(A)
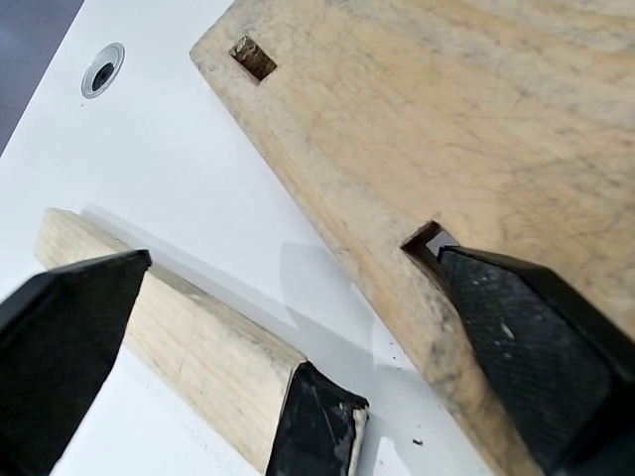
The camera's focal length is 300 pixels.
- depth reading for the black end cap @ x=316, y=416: 10.2cm.
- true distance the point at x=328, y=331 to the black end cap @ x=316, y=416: 3.1cm.
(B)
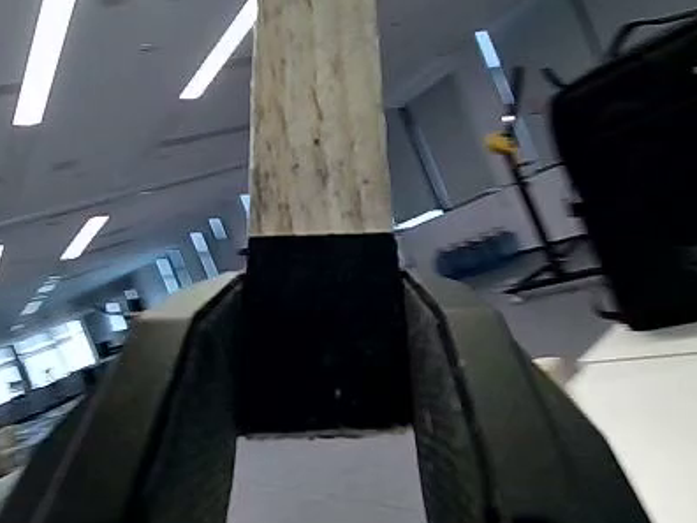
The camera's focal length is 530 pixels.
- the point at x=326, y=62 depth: 11.4cm.
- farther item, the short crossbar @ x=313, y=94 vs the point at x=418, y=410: The short crossbar @ x=313, y=94.
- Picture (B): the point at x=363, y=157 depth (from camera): 10.5cm.
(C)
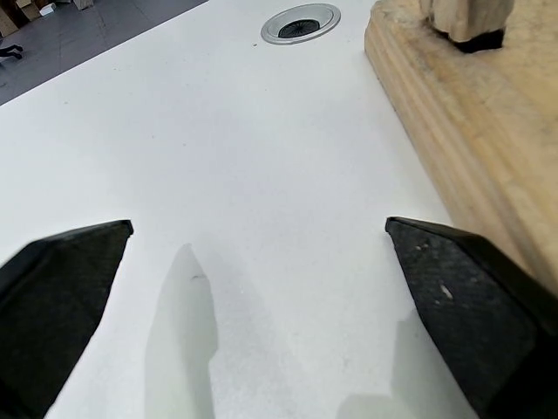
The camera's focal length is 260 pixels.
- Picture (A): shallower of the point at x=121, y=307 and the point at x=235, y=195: The point at x=121, y=307.
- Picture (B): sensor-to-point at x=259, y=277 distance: 9.6cm.
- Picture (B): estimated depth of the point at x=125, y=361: 6.7cm.
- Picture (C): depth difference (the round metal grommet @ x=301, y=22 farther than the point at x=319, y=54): 3.5cm.
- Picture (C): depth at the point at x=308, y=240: 11.4cm.
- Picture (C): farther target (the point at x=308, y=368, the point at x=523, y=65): The point at x=523, y=65.
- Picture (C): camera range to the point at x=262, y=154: 15.2cm.
